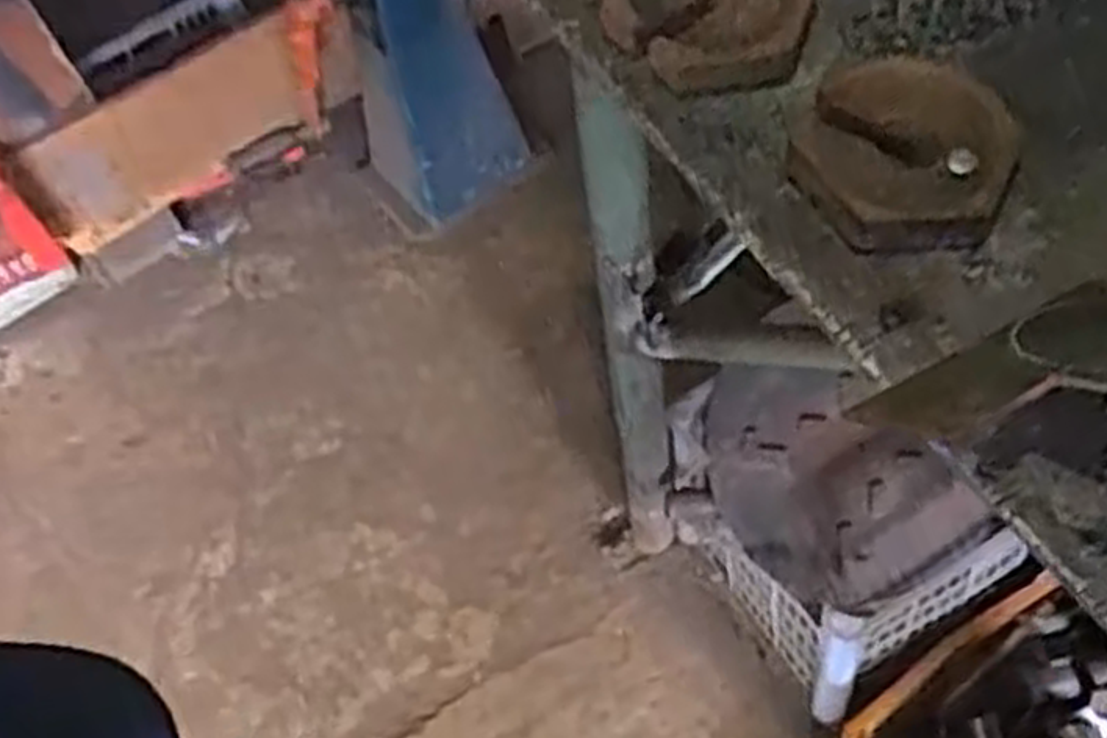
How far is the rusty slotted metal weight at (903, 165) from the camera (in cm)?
57.4
